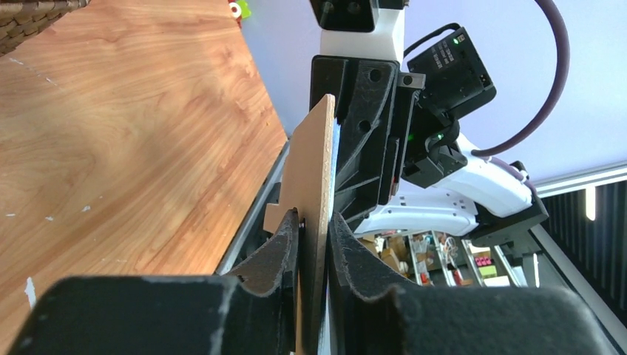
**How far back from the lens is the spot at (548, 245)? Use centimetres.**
406 cm

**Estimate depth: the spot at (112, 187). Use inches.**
10 in

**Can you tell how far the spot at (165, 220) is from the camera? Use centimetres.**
31 cm

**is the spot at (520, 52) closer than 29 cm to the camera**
No

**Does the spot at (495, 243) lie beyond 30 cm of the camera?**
Yes

